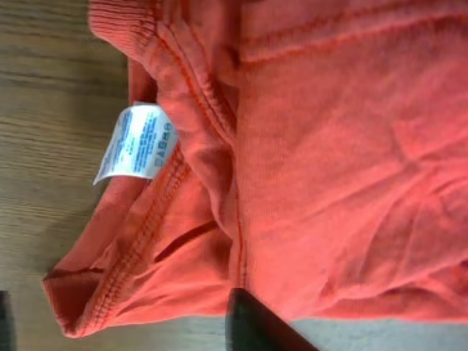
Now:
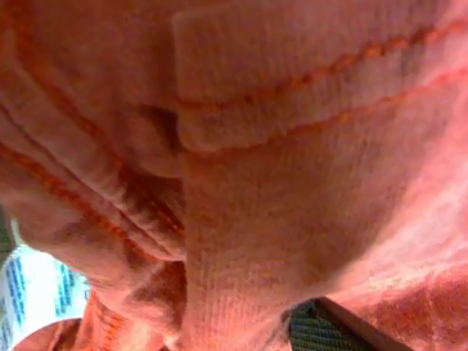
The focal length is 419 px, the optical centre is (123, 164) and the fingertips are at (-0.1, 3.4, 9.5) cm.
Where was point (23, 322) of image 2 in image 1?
[116, 162]
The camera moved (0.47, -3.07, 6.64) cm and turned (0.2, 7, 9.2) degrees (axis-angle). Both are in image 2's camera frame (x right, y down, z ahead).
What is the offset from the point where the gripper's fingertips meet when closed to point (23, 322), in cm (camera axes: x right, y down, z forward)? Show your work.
Match in image 1: (116, 162)
Lens distortion: small
Corrected for the turn = (116, 162) rotated by (-0.2, -7, -9.2) degrees = (65, 169)
Shift in y = 169 - 322 = -153 px
Pixels from centre = 169 - 164 = 5 px
Depth = (focal length * move down - pixels from centre * move ahead) / shift = (419 * (-3.07) - 5 * 6.64) / (-153) = (-1286.33 - 33.2) / (-153) = -1319.53 / (-153) = 8.6 cm
Right of the camera = (x - centre x) * depth / focal length = (23 - 123) * 8.6 / 419 = -2.1 cm
Down from the camera = (y - centre y) * depth / focal length = (322 - 164) * 8.6 / 419 = 3.2 cm
Offset = (right, down, depth) - fingertips = (-2.1, 3.2, 8.6) - (-0.1, 3.4, 9.5) = (-2.0, -0.2, -0.9) cm
Between the fingers? yes
